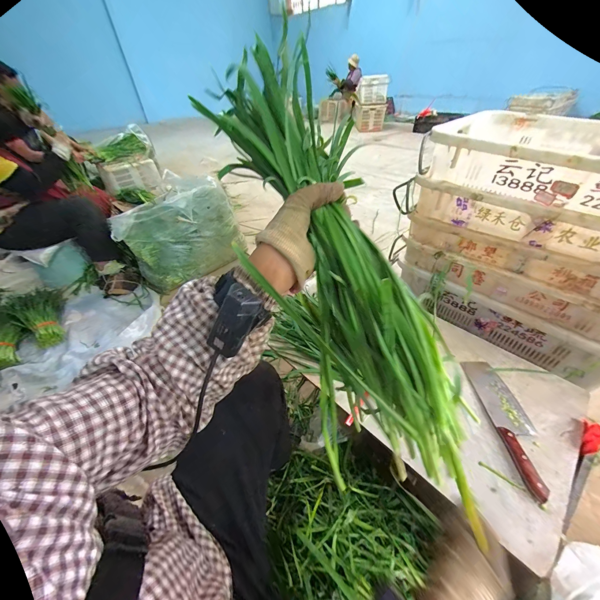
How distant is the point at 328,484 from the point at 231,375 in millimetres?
483

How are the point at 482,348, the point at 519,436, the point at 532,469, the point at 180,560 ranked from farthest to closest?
the point at 482,348 → the point at 519,436 → the point at 532,469 → the point at 180,560

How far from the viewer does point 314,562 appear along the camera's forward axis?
1.634 feet

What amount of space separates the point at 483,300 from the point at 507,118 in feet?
1.996

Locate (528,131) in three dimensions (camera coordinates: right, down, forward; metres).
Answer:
(0.738, -0.544, 0.840)

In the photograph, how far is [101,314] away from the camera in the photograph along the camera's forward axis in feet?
4.731

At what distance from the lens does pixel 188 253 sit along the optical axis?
4.715 feet

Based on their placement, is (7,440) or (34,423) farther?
(34,423)

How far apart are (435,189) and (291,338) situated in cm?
57.5

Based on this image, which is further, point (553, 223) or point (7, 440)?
point (553, 223)

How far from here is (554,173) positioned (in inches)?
21.77

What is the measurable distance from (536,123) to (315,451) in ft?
3.913

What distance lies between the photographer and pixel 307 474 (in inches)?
25.11

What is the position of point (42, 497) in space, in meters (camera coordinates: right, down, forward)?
(-0.169, 0.129, 0.171)

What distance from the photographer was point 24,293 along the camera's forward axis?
157.7cm

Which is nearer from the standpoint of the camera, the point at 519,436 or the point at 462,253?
the point at 519,436

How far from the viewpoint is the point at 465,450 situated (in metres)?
0.519

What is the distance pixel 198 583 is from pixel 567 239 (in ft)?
2.898

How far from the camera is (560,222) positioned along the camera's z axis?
1.893ft

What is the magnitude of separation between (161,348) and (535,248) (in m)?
0.819

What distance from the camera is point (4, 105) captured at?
160.4 cm

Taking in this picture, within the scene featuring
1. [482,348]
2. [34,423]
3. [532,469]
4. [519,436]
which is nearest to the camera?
[34,423]

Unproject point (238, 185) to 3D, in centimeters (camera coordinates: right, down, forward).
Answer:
(-62.7, -117.1, 265.1)
